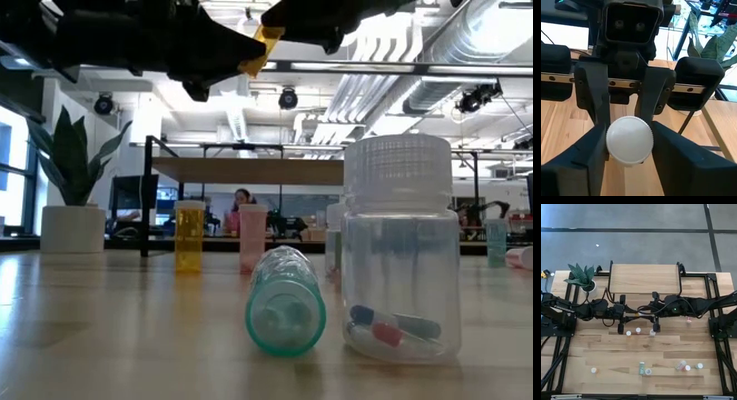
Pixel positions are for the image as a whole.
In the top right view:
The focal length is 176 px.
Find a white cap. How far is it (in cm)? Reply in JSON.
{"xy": [630, 139], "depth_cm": 9.3}
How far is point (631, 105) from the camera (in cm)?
49.2
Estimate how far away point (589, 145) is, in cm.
7.2
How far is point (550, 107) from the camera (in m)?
0.444
